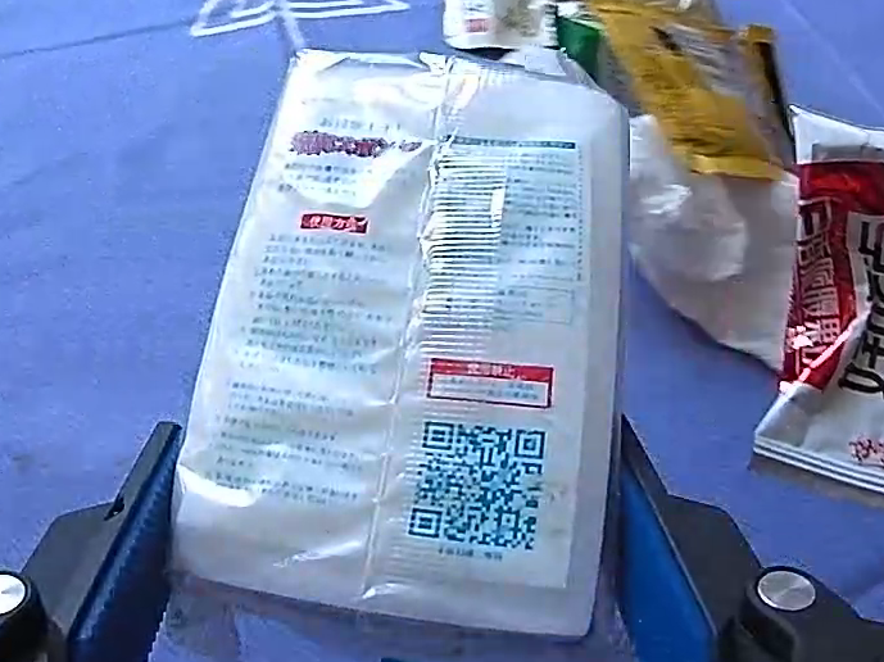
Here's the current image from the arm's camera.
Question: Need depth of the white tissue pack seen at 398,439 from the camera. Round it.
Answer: Depth: 10 cm.

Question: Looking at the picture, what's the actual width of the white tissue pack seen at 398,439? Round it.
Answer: 6 cm, roughly.

